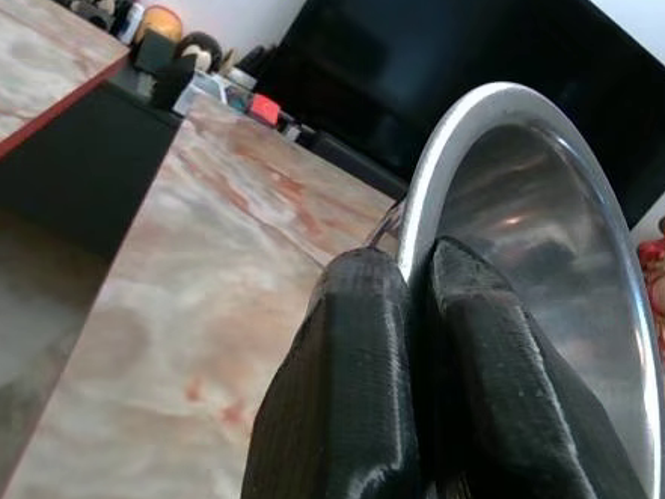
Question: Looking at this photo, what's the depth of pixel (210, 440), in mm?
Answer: Roughly 284 millimetres

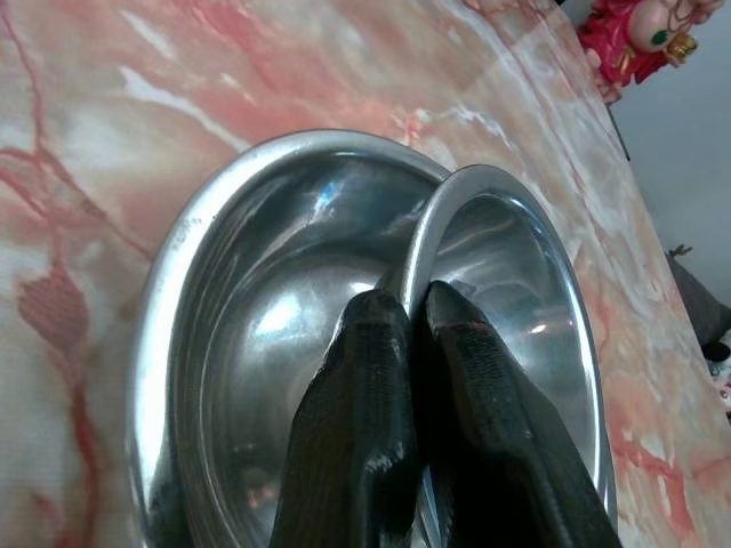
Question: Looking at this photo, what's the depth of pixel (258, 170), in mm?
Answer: Roughly 128 millimetres

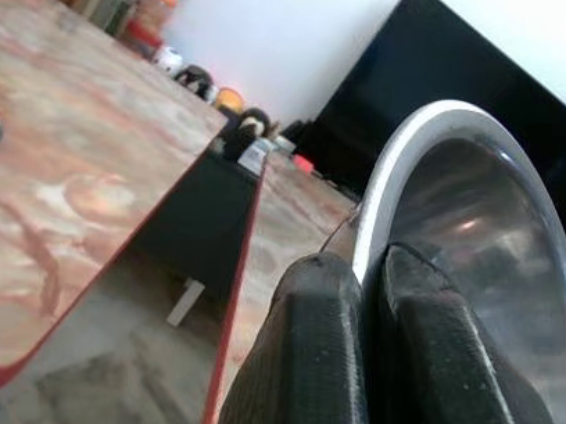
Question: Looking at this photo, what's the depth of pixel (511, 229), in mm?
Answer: Roughly 182 millimetres

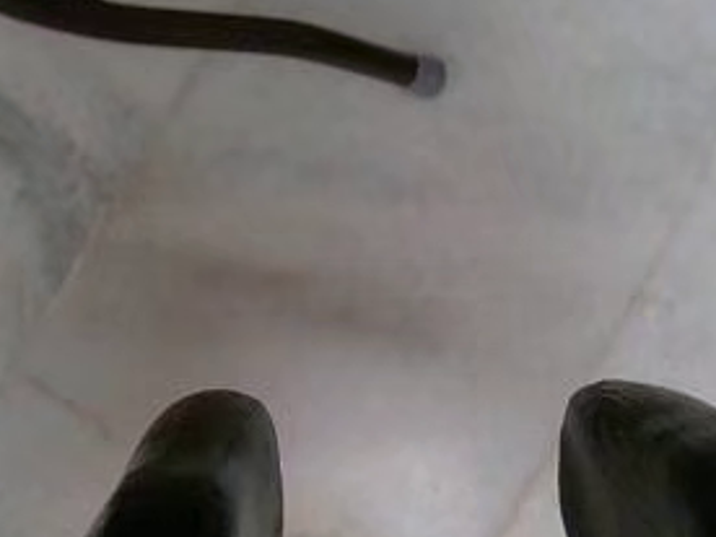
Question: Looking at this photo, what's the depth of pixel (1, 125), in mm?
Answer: Roughly 708 millimetres

